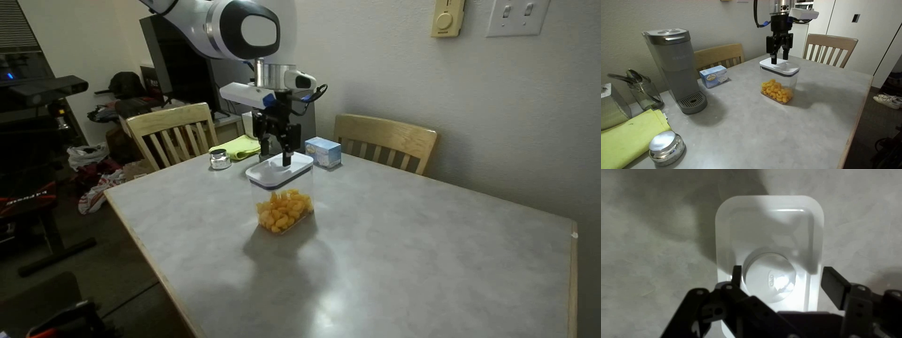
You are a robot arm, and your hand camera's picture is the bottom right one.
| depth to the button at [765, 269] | 18 centimeters |
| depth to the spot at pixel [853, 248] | 35 centimeters |
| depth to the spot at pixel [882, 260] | 36 centimeters |
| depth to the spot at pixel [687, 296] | 11 centimeters |
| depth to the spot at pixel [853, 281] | 37 centimeters |
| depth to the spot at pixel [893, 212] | 33 centimeters |
